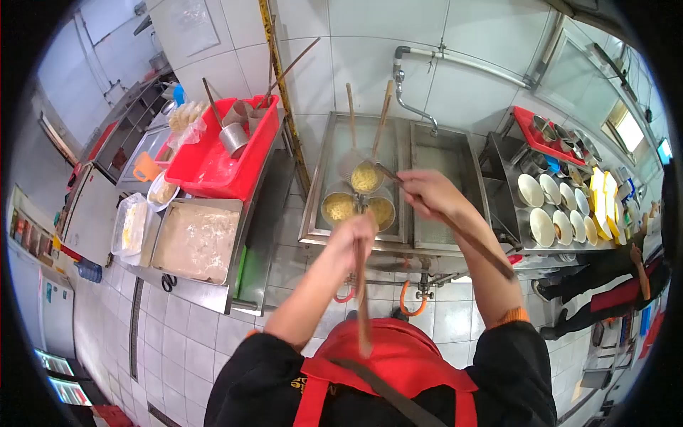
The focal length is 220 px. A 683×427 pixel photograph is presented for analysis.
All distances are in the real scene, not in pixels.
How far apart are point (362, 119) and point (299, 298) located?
0.714m

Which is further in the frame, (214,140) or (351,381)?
(214,140)

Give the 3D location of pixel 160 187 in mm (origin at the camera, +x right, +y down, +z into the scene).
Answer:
(-751, -104, 664)

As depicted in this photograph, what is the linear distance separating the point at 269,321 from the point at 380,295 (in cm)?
106.6

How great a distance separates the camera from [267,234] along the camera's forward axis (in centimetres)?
93.2

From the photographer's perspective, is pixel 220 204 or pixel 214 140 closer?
pixel 220 204

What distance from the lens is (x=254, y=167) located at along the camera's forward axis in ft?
2.246

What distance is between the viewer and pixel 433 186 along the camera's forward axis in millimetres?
312

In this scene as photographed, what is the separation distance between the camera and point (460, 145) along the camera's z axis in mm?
891

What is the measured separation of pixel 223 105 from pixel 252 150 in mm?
351

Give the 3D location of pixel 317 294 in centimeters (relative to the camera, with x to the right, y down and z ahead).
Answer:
(-4.3, 13.5, 34.6)

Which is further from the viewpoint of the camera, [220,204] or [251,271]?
[251,271]

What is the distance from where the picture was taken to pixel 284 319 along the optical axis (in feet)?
1.123

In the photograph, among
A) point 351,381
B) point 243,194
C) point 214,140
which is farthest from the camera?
point 214,140

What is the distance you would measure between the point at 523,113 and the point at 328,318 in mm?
1549

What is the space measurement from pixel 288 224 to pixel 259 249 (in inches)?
27.33

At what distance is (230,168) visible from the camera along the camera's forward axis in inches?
29.66

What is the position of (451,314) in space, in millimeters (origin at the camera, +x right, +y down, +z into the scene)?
(753, 709, 1283)

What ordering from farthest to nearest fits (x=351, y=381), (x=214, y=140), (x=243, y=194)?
(x=214, y=140) > (x=243, y=194) > (x=351, y=381)

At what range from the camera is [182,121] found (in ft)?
2.439

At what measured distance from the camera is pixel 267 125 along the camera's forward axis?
691mm

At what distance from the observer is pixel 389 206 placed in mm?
635

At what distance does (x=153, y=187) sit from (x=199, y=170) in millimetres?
240
